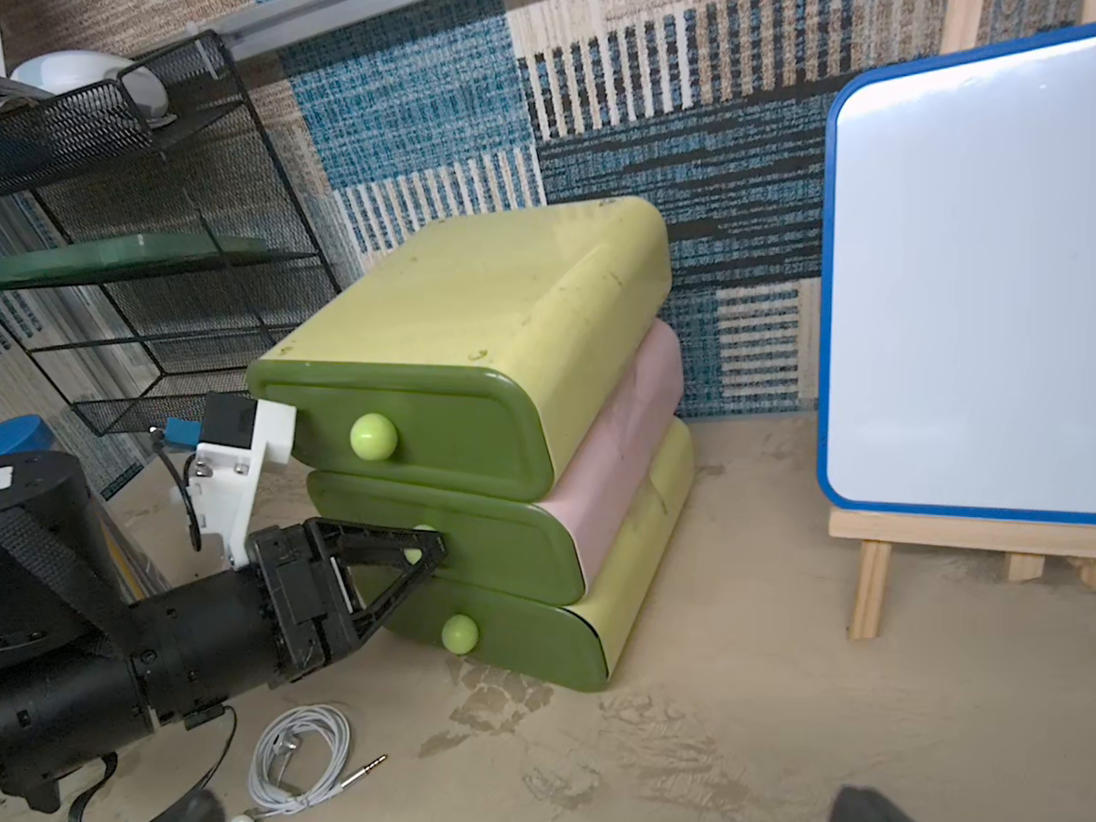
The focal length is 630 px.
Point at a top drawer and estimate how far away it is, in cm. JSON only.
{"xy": [451, 375], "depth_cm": 28.9}
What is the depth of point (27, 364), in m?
0.77
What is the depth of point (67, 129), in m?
0.49
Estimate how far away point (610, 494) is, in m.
0.38
